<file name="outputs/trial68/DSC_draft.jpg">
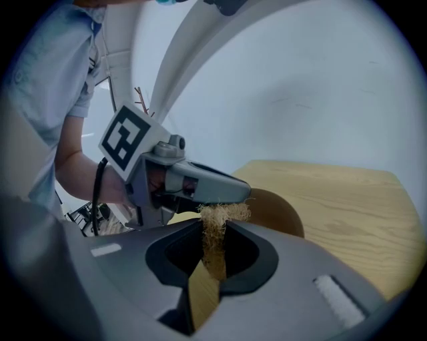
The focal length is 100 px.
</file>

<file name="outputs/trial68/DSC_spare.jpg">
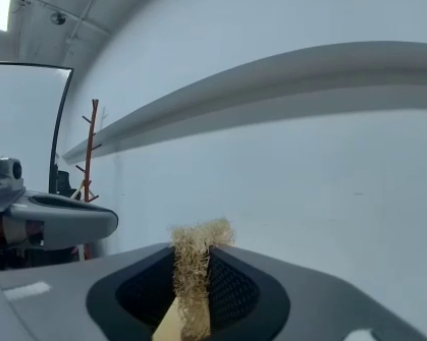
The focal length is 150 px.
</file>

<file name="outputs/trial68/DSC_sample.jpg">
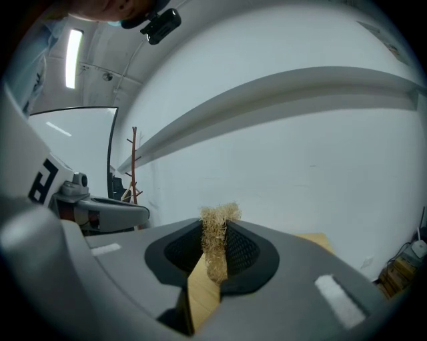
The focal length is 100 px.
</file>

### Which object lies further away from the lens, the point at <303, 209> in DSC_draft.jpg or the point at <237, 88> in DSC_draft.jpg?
The point at <237, 88> in DSC_draft.jpg

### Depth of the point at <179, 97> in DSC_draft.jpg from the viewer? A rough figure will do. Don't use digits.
Six hundred fifty-two millimetres

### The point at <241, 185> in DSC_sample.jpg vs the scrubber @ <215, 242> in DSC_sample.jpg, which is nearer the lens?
The scrubber @ <215, 242> in DSC_sample.jpg

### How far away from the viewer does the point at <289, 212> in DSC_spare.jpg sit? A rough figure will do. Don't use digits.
Four hundred seventy-nine millimetres

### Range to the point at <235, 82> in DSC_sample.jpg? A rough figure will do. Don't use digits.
Three hundred seventy-nine millimetres

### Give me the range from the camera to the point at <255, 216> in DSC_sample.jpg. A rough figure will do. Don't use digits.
Four hundred seventy-three millimetres

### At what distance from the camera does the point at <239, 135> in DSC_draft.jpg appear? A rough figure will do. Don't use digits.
Four hundred sixty-nine millimetres

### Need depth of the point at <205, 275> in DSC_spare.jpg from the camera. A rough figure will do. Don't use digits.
Ninety-seven millimetres

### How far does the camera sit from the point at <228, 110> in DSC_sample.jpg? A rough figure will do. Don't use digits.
Five hundred forty-nine millimetres

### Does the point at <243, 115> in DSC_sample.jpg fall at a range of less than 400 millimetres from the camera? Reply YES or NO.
NO

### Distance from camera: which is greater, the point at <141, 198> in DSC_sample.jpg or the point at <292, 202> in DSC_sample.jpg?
The point at <141, 198> in DSC_sample.jpg

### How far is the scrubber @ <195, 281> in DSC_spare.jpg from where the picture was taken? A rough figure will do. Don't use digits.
Ninety-five millimetres

